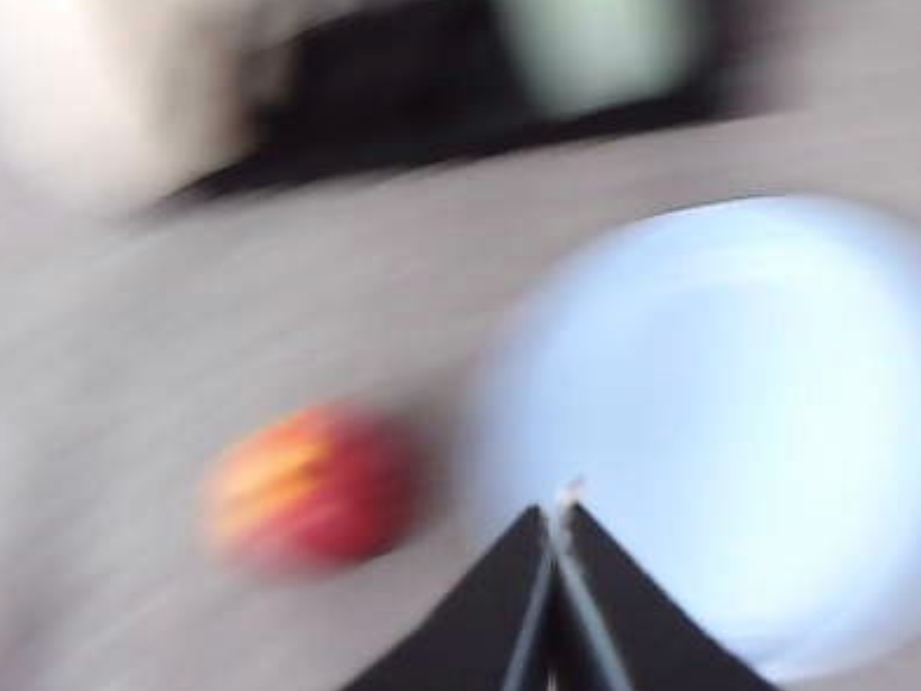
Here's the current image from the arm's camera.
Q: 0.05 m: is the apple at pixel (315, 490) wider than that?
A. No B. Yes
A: B
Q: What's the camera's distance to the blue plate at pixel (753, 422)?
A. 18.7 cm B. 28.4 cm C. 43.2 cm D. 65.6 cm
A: C
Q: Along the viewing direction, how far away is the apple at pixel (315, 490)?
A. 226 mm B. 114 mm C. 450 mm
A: C
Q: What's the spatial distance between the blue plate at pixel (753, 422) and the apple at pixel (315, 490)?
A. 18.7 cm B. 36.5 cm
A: A
